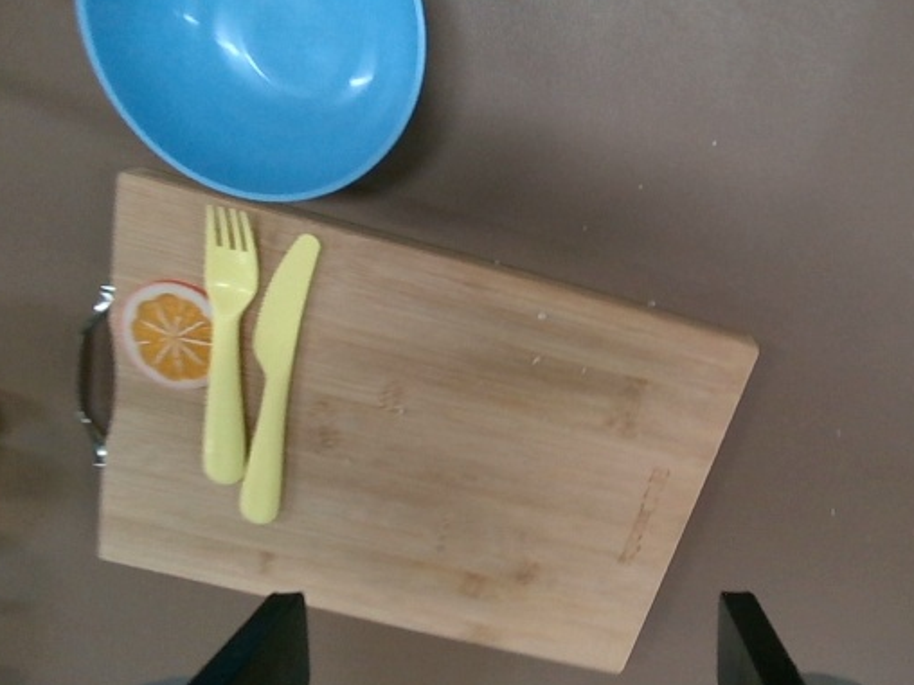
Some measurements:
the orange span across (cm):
4.7
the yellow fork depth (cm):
34.0
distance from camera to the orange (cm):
35.6
